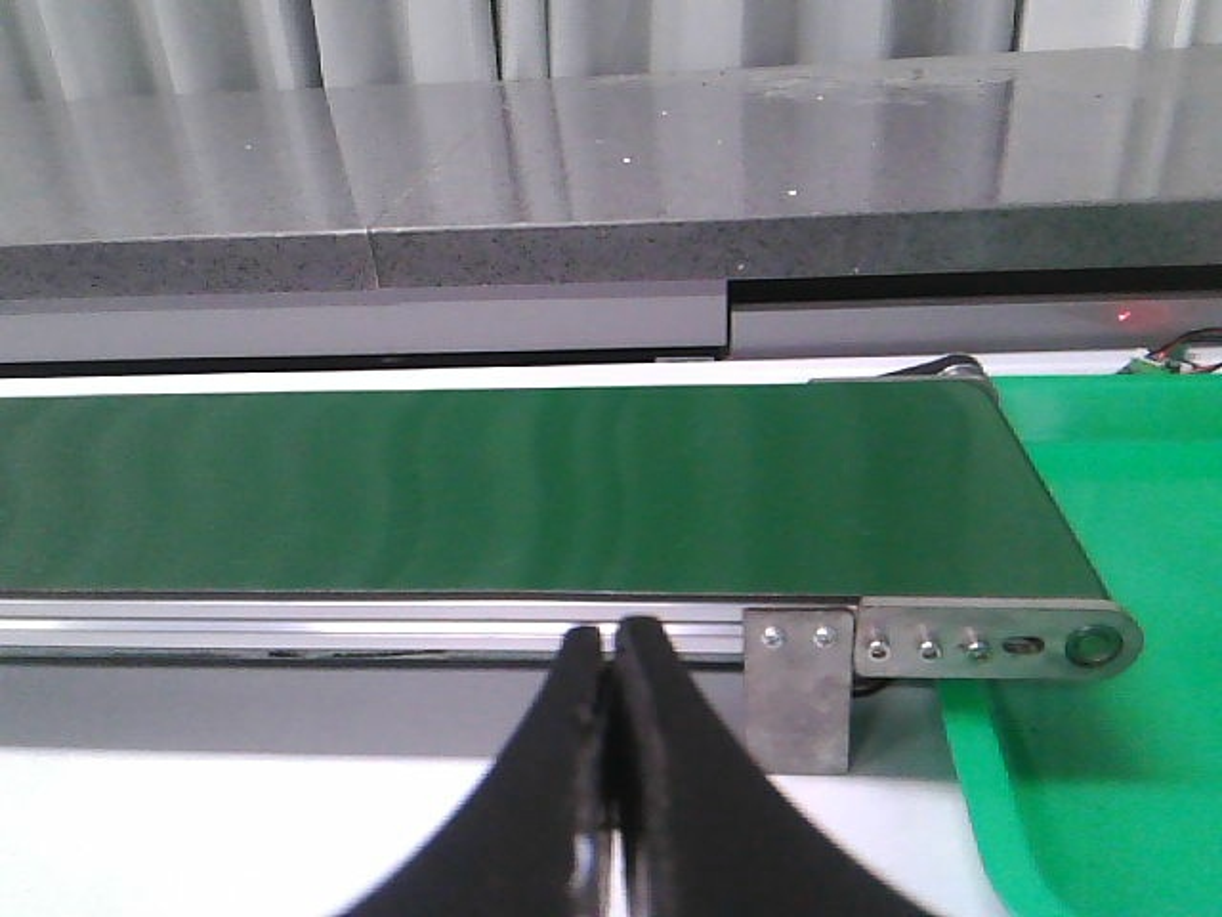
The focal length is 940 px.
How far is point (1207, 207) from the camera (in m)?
0.534
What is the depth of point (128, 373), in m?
0.671
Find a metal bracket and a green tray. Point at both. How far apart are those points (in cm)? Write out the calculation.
Metal bracket: pixel (802, 679), depth ~ 29.9 cm
Green tray: pixel (1106, 765), depth ~ 30.9 cm
Gap in the image plane ~ 10.5 cm
Depth gap = 30.9 - 29.9 = 1.0 cm
Total distance = sqrt(gap in the image plane**2 + depth gap**2) = sqrt(10.5**2 + 1.0**2) = 10.5 cm
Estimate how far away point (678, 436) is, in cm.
38.6
